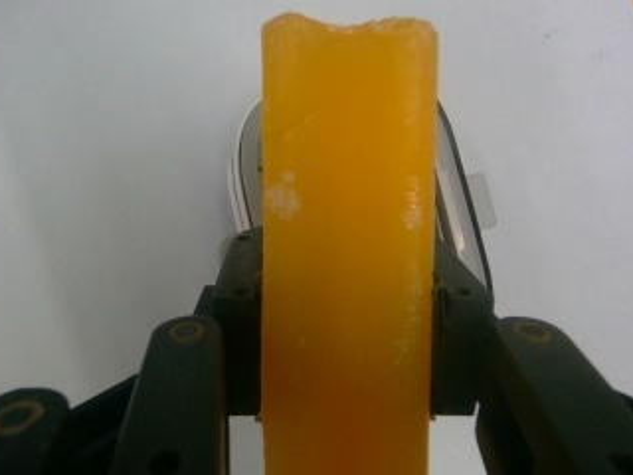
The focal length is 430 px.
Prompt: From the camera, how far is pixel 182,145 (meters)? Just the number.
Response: 0.207

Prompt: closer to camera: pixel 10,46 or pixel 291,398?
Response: pixel 291,398

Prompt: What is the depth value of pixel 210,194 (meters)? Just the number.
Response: 0.207

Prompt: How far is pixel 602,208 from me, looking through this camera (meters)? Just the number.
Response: 0.231

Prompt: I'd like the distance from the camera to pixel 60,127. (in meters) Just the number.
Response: 0.201

